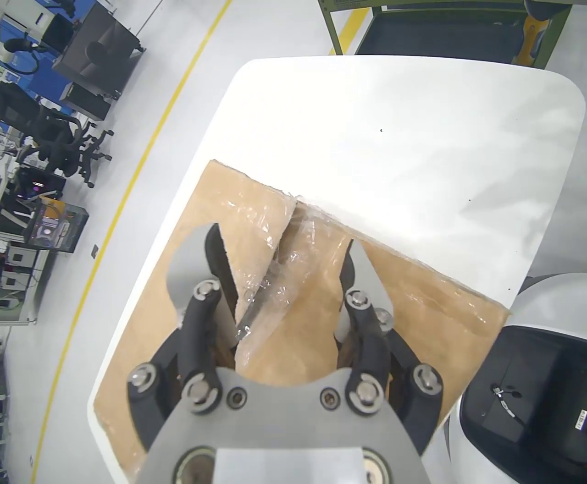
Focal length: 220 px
the loose tape near x=283, y=266 camera range: 15 cm
the point at x=83, y=289 camera range: 198 cm
the point at x=59, y=146 camera range: 204 cm
the point at x=288, y=122 camera range: 39 cm
